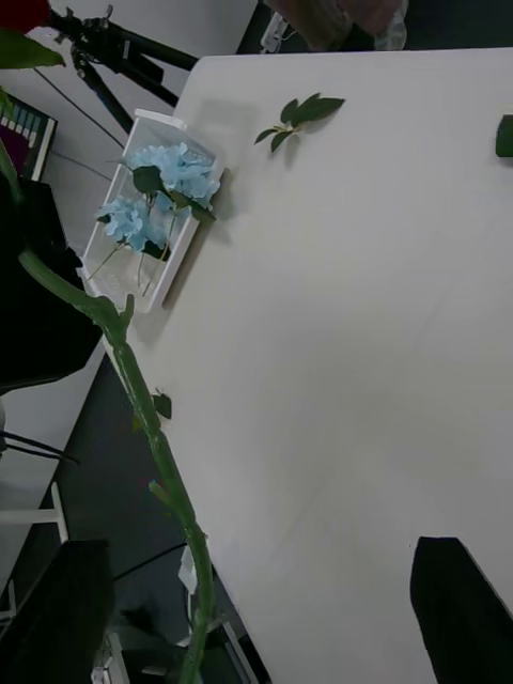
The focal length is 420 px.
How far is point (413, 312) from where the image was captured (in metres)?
0.451

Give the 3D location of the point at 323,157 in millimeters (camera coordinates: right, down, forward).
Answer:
(104, -269, 604)

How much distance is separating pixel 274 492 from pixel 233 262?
1.246ft

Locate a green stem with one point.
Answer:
[139, 406]

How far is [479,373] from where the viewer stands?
0.388 metres

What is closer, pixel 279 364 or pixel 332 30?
pixel 279 364

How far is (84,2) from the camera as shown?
6.381ft

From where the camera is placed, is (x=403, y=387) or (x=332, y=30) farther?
(x=332, y=30)

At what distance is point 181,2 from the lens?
216.8 centimetres

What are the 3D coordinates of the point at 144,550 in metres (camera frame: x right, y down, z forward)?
(-0.537, 1.049, 2.108)

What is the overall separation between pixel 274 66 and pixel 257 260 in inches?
14.79

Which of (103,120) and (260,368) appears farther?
(103,120)

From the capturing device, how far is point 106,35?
40.35 inches

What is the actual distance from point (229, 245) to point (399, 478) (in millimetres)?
479

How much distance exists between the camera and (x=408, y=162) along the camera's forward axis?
0.492m

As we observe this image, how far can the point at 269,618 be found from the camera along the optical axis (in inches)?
20.13

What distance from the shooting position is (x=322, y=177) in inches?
23.53

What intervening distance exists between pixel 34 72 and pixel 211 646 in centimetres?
240.8
